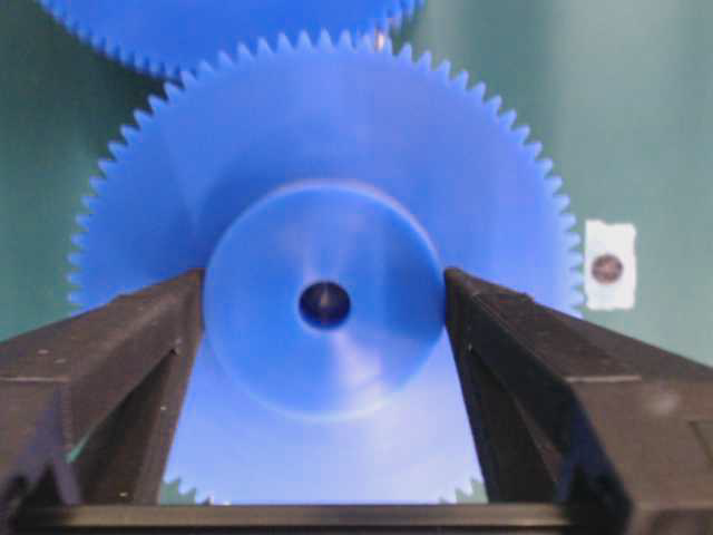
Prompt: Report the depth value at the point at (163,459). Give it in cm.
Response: 13.9 centimeters

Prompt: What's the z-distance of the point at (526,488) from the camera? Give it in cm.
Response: 12.4 centimeters

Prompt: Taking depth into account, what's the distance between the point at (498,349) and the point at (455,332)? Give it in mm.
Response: 30 millimeters

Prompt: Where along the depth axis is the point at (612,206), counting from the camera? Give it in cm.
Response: 23.7 centimeters

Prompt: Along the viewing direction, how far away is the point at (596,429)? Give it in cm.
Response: 8.9 centimeters

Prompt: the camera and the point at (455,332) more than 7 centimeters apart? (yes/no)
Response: yes

